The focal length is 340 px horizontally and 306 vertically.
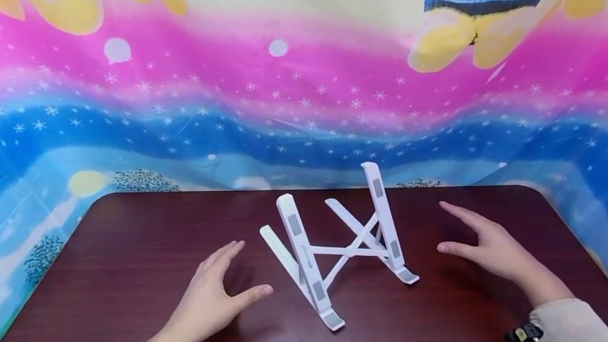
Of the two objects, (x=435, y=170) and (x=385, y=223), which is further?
(x=435, y=170)

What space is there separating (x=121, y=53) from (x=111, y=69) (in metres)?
0.032

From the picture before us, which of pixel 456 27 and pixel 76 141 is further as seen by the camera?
pixel 76 141

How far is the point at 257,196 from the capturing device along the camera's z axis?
76.8cm

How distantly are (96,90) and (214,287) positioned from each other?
39.2cm

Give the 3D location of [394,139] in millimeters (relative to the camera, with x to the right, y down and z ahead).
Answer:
(163, -64, 616)

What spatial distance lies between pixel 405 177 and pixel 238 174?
1.212ft

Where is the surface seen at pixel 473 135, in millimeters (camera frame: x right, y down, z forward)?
(342, -79, 687)

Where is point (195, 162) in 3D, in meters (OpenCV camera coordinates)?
(-0.217, -0.020, 0.692)

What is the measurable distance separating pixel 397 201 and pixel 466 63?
0.392 meters

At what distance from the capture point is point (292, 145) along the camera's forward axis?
63.9cm

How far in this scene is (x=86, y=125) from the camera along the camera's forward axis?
2.089 ft

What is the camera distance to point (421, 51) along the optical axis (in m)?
0.470

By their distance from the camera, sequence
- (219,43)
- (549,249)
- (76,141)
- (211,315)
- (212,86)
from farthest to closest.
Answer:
(549,249) → (76,141) → (212,86) → (219,43) → (211,315)

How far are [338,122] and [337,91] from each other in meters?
0.067

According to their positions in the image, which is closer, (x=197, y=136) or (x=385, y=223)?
(x=385, y=223)

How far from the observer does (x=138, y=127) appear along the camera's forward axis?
1.997 ft

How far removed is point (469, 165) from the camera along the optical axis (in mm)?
738

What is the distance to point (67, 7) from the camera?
0.457 metres

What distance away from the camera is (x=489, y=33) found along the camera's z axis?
45.2cm

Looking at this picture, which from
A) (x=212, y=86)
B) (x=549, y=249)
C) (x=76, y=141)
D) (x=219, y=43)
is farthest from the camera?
(x=549, y=249)

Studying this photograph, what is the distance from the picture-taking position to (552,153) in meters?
0.704

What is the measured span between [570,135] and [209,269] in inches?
28.40
